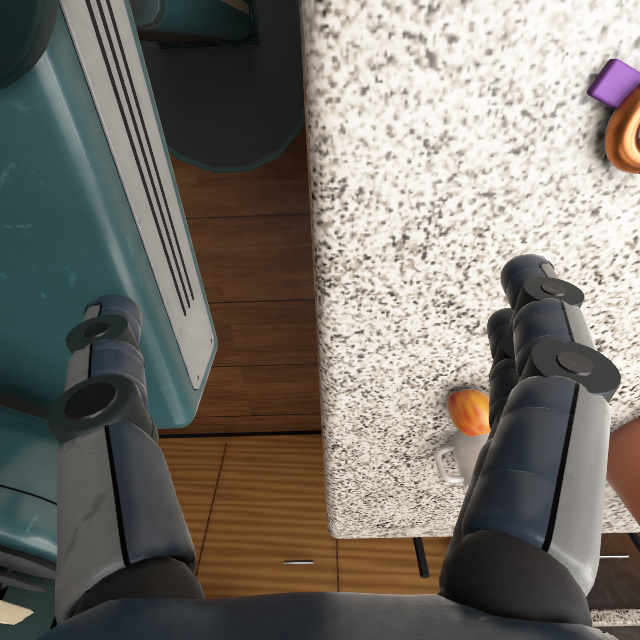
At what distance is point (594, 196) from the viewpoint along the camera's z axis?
1.331 feet

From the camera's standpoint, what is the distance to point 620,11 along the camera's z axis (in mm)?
312

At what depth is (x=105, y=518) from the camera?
0.185 feet

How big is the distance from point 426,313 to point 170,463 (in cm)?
193.3

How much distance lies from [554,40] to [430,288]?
26.3cm

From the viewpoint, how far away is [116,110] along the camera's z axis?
0.140 m

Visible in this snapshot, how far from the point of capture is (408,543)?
1625 millimetres

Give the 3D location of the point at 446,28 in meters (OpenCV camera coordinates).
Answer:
(0.110, -0.253, 0.319)

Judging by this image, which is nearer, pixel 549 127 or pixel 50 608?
pixel 50 608

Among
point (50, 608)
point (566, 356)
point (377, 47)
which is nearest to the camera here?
point (566, 356)

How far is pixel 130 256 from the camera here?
0.151 metres

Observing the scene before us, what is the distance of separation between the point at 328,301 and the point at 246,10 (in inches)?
28.80

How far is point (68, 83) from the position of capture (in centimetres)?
11.7

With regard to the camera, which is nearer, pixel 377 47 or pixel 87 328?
pixel 87 328

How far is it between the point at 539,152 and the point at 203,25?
0.487 metres

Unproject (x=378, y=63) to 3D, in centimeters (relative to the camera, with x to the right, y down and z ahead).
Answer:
(5.3, -23.3, 33.3)

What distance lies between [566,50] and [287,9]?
0.779 metres

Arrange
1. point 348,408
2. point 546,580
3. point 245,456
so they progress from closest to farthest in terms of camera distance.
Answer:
1. point 546,580
2. point 348,408
3. point 245,456

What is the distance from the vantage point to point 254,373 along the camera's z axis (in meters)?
1.901

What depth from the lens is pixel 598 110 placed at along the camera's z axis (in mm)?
356

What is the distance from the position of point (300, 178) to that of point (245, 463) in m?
1.472

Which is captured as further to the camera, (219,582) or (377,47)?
(219,582)

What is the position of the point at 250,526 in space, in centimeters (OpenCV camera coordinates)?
(-32.3, 96.1, 170.7)
